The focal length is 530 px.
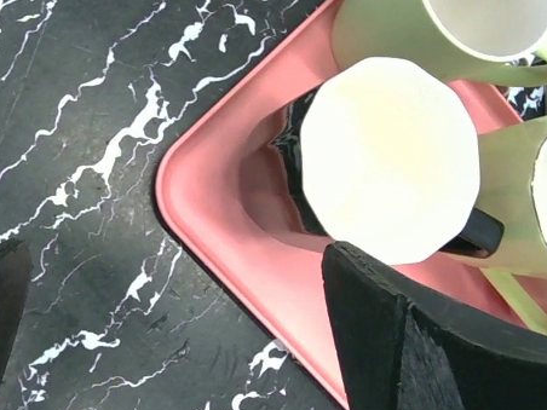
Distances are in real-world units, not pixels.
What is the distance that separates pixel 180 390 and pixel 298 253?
4.12 inches

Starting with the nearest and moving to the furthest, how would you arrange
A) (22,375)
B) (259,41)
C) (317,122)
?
(317,122), (22,375), (259,41)

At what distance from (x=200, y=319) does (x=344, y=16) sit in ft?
0.635

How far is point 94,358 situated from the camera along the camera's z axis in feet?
0.917

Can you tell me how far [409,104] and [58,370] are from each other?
0.221 metres

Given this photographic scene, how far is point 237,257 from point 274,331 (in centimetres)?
4.7

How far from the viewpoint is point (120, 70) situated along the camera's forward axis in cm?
28.9

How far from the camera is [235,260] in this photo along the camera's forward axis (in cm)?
30.7

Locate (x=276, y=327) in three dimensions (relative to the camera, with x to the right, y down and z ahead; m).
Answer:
(0.001, 0.072, 0.315)

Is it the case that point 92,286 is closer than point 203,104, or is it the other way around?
point 92,286

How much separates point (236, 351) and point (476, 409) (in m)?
0.248

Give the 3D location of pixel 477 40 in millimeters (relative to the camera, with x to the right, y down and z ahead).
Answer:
(102, -84, 280)

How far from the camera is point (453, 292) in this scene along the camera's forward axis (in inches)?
14.19

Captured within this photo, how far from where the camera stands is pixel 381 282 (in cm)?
11.1

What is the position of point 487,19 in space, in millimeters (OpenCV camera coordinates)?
(108, -95, 281)

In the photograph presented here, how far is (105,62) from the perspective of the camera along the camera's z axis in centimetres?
28.7

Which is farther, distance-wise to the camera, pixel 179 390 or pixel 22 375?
pixel 179 390

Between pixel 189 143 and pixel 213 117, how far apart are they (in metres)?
0.021

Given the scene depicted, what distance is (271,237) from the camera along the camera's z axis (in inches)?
12.45

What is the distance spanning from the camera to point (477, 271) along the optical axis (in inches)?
14.42

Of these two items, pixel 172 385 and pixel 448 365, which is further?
pixel 172 385

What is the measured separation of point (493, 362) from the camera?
0.230 ft

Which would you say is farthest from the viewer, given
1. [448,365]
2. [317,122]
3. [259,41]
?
[259,41]
